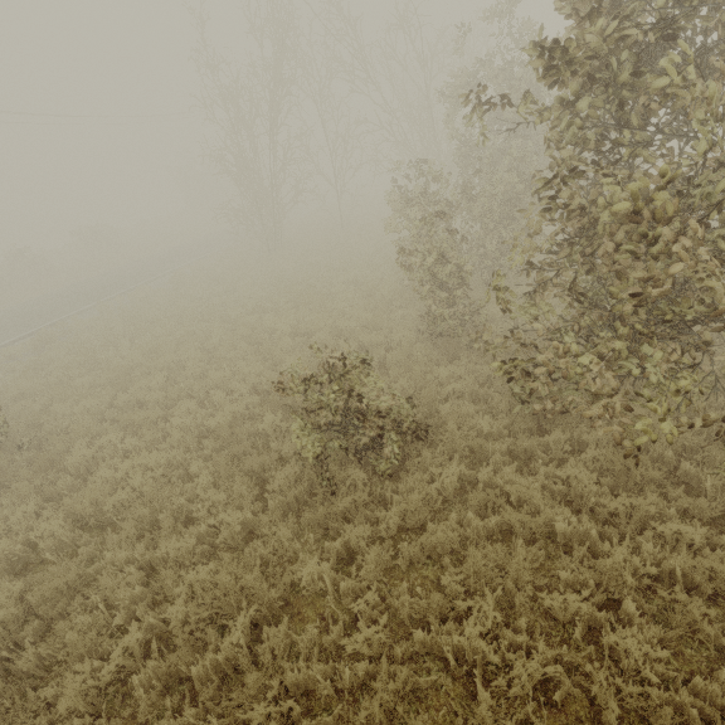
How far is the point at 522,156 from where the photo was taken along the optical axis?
38.6 feet

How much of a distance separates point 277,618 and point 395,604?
153 centimetres

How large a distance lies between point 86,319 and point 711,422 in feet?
67.1

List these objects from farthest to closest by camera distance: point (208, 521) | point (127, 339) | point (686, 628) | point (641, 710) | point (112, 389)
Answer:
point (127, 339) > point (112, 389) > point (208, 521) > point (686, 628) > point (641, 710)

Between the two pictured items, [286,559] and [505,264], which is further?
[505,264]

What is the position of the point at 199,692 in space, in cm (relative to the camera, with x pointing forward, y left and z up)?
(434, 176, -357)

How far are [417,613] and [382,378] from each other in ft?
17.1

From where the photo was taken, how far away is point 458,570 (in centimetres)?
481

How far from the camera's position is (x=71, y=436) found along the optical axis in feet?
28.9

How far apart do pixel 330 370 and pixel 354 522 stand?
7.59 ft

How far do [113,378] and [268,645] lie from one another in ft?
31.1

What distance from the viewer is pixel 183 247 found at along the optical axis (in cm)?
3165

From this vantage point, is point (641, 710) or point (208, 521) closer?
point (641, 710)

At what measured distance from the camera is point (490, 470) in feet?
20.4

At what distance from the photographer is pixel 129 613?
5.27m

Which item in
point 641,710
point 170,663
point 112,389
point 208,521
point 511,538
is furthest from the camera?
point 112,389

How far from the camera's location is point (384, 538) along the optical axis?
19.0ft

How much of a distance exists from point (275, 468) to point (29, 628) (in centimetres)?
371

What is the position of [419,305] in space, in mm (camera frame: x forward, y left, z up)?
(12846, -1823, 1820)

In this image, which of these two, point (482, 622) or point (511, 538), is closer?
point (482, 622)

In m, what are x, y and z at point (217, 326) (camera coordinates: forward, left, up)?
(13.66, 4.92, 1.21)

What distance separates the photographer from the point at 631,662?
3.73 m
